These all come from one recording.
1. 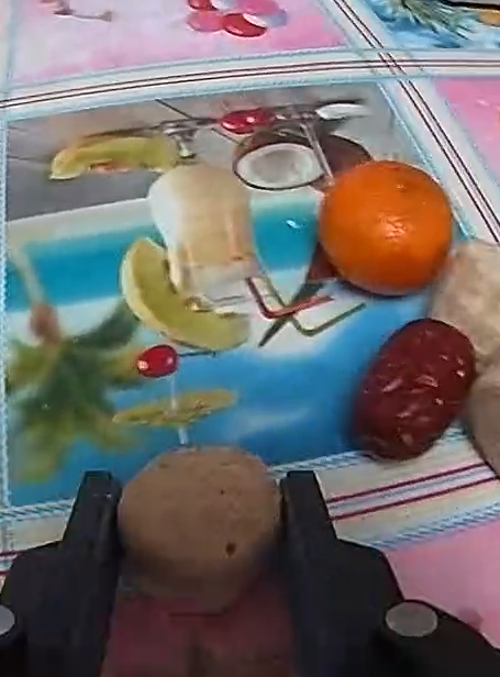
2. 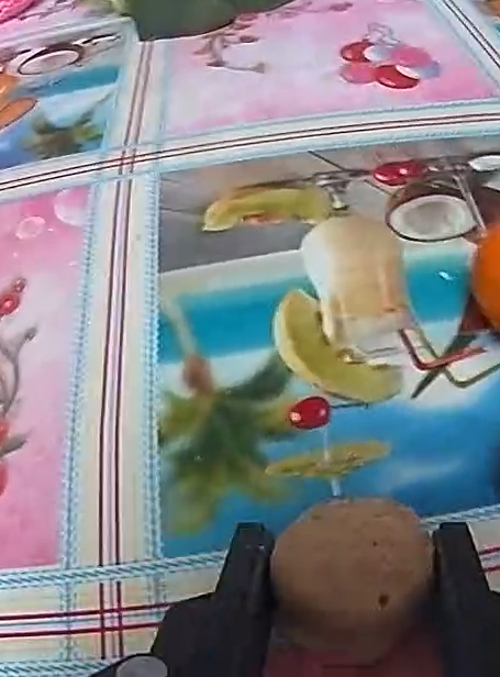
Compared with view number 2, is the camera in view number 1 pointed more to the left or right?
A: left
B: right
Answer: B
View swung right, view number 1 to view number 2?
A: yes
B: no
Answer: B
